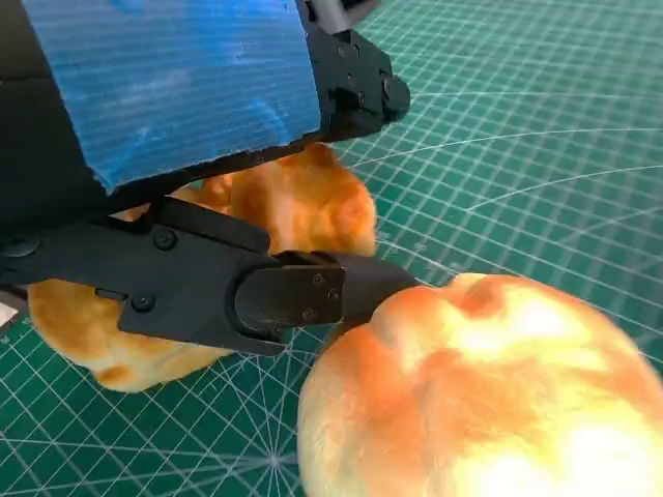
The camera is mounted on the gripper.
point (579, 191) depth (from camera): 16.0 centimetres
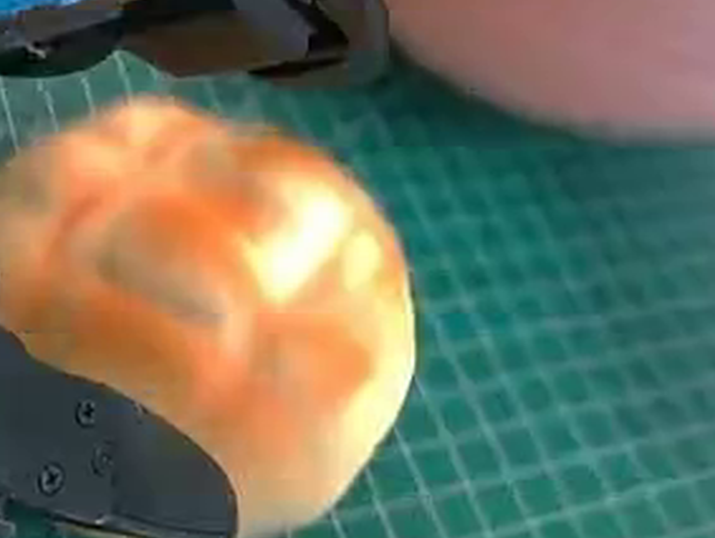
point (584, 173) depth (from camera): 26.0 centimetres
